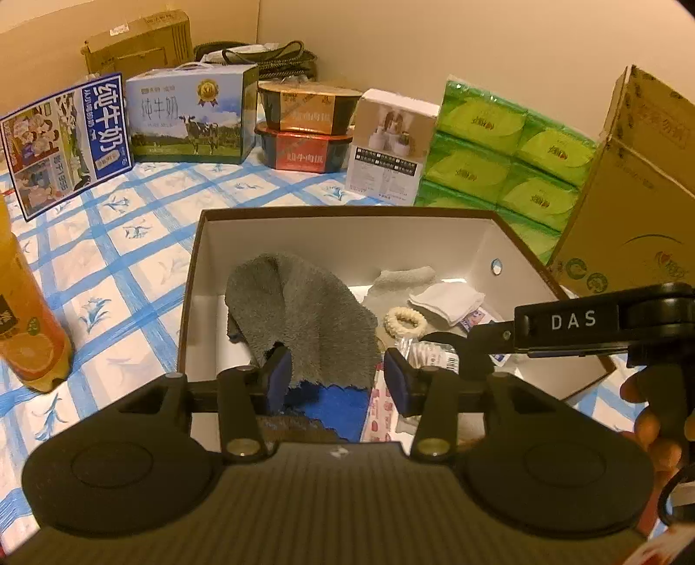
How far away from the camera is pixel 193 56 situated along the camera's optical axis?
3.288 feet

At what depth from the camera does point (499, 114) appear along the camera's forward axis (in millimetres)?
397

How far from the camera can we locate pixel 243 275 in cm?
31.6

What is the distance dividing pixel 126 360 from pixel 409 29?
1.241 metres

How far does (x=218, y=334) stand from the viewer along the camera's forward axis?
0.322 metres

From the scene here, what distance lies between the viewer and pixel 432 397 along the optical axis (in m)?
0.083

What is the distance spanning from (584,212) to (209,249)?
0.535 metres

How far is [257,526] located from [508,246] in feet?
1.273

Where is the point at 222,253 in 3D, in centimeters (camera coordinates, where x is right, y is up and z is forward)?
(-12.0, 2.2, 32.0)

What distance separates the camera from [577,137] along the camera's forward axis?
14.36 inches

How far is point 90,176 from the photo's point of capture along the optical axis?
1.650ft

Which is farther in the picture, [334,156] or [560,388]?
[334,156]

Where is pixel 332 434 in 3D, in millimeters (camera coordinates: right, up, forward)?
(-5, -130, 242)

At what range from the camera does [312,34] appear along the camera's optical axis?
3.767ft

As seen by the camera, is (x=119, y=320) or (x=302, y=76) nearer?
(x=119, y=320)

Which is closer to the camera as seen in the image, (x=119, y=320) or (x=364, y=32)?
(x=119, y=320)

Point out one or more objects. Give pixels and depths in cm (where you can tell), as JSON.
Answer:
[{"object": "open brown box", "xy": [348, 211], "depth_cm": 32.7}, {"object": "red-and-white packet", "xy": [382, 412], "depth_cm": 26.2}, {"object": "orange juice bottle", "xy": [26, 321]}, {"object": "cardboard carton", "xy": [630, 195]}, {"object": "blue checked cloth", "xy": [109, 269], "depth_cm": 36.6}, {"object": "white box", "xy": [391, 143], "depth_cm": 51.4}]

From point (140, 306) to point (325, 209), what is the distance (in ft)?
0.804
